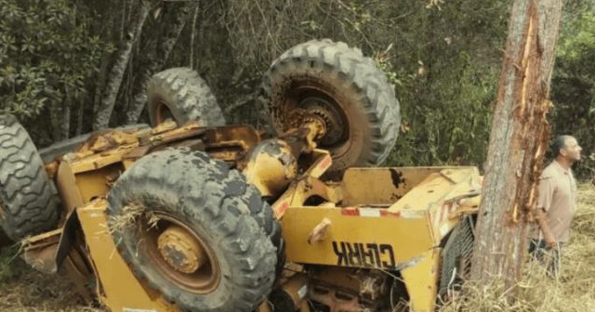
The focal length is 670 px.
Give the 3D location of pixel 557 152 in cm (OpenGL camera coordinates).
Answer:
(204, 3, -514)

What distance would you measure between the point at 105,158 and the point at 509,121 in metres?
2.87

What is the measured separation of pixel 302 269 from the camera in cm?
449

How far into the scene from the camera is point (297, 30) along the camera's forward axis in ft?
24.3

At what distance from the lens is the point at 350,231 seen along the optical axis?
403 centimetres

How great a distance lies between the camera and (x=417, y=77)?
8.76 metres

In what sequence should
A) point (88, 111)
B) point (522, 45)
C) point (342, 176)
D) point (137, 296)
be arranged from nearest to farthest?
point (522, 45)
point (137, 296)
point (342, 176)
point (88, 111)

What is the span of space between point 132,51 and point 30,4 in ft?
7.94

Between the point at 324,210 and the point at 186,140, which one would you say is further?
the point at 186,140

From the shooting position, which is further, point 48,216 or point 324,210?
point 48,216

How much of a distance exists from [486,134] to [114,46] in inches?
214

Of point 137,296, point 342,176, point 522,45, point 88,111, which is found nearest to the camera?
point 522,45

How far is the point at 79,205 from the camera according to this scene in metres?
4.92

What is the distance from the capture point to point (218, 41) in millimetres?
8745

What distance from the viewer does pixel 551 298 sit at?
363cm

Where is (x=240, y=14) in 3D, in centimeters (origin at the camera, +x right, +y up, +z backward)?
(-60, 150, -726)

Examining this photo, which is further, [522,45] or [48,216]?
[48,216]

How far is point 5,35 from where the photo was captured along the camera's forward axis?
5.61 metres

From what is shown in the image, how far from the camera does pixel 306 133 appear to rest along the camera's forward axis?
5132 mm

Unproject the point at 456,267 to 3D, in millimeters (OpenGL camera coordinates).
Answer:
(1014, -717, -4224)

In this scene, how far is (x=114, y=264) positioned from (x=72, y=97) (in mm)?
3375

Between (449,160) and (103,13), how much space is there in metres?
5.03

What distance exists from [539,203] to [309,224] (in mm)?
1916
